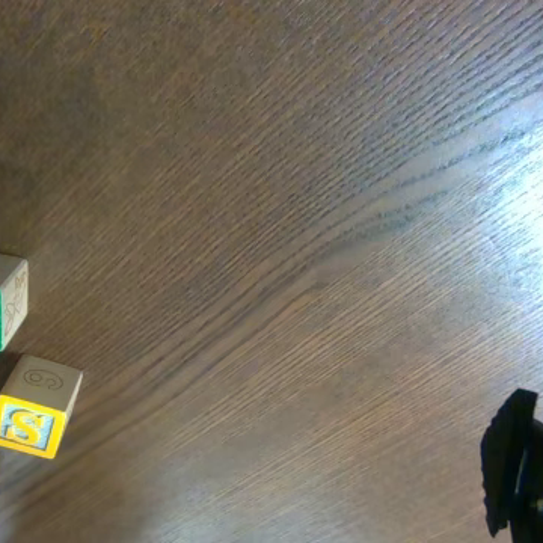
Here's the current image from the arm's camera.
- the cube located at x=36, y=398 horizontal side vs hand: Left
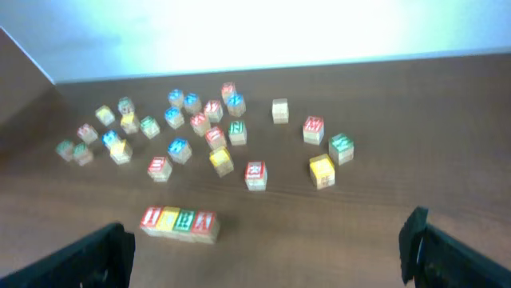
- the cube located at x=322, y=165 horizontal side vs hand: Right
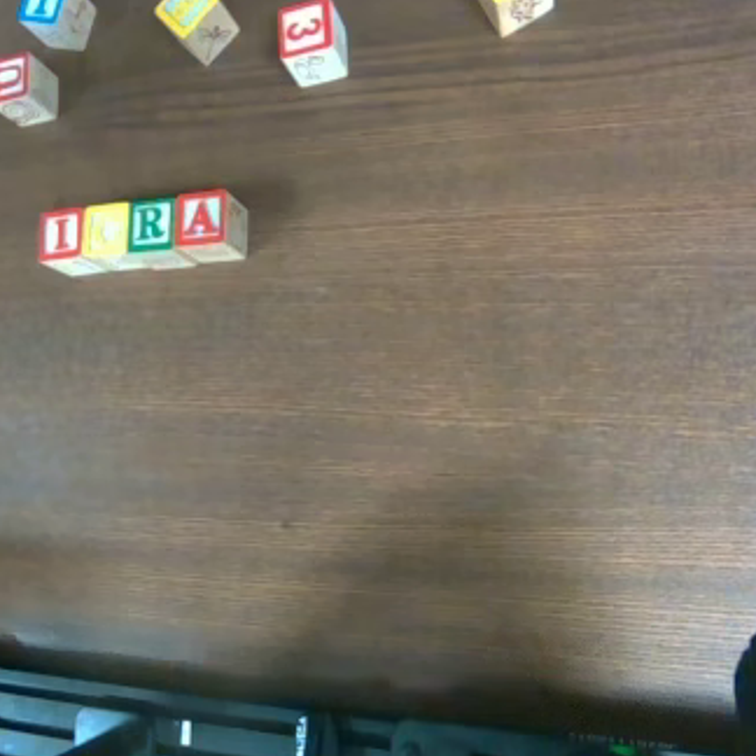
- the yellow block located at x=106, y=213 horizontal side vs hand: Left
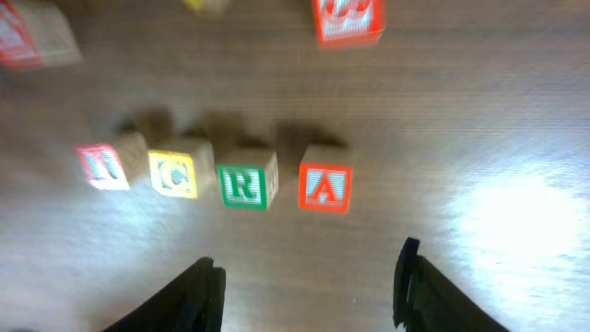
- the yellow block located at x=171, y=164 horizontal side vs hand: Left
